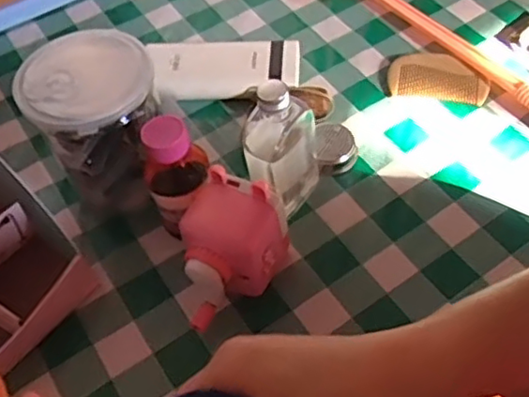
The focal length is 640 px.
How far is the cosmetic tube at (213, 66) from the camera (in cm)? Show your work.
Edge pixels: (154, 72), (300, 69)
True size ≈ 13.0 cm
Size in the image = √((300 - 154)² + (72 - 69)²) = 146 px
Distance from the camera = focal length · true size / size in the image = 640 · 13.0 / 146 = 57.0 cm
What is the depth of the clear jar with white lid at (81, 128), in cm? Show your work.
Edge pixels: (101, 28), (101, 211)
True size ≈ 13.2 cm
Size in the image = 211 - 28 = 183 px
Distance from the camera = focal length · true size / size in the image = 640 · 13.2 / 183 = 46.2 cm
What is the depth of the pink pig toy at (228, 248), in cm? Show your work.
Edge pixels: (217, 165), (202, 331)
True size ≈ 11.1 cm
Size in the image = √((217 - 202)² + (331 - 165)²) = 167 px
Distance from the camera = focal length · true size / size in the image = 640 · 11.1 / 167 = 42.5 cm
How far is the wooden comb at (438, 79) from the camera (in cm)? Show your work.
Edge pixels: (386, 74), (490, 88)
True size ≈ 9.3 cm
Size in the image = √((490 - 386)² + (88 - 74)²) = 105 px
Distance from the camera = focal length · true size / size in the image = 640 · 9.3 / 105 = 56.7 cm
